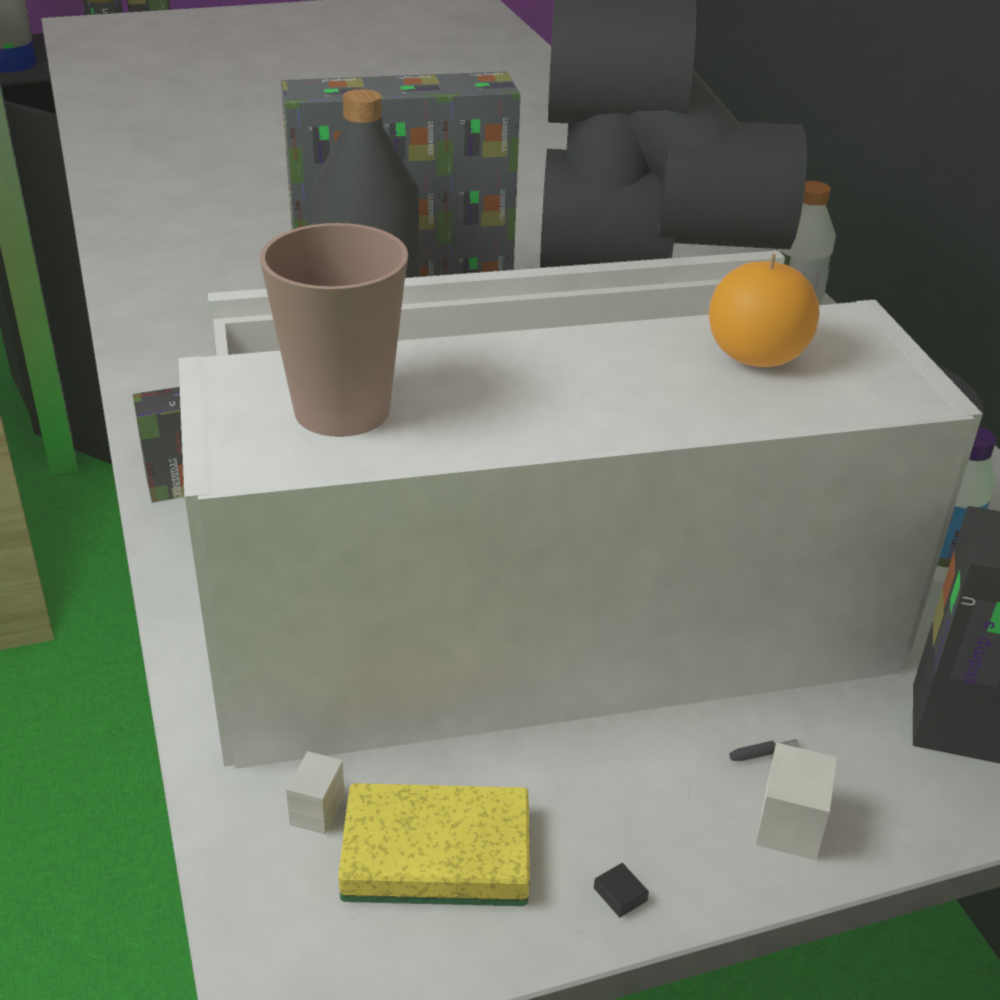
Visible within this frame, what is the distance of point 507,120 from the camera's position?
112.5 cm

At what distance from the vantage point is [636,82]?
102.0 centimetres

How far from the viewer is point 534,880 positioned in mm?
801

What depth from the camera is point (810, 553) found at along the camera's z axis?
34.00 inches

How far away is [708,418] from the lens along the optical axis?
2.673 ft

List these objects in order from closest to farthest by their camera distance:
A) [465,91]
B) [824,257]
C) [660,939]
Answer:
1. [660,939]
2. [465,91]
3. [824,257]

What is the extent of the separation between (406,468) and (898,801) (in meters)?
0.400

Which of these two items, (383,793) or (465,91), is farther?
(465,91)

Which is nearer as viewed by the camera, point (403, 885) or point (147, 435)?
point (403, 885)

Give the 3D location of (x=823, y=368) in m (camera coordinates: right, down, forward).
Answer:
(0.217, -0.088, 0.868)

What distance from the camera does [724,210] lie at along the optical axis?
3.457 ft

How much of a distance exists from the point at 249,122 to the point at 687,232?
94.0 cm

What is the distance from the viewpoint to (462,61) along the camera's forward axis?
2.041 metres

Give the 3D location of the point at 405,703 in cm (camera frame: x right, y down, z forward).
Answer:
(-6.3, 13.6, 86.5)

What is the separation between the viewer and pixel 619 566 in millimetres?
833

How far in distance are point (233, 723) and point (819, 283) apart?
780 mm

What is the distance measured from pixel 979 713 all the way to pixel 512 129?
0.619 metres

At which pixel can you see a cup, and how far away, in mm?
(337, 322), 728 mm
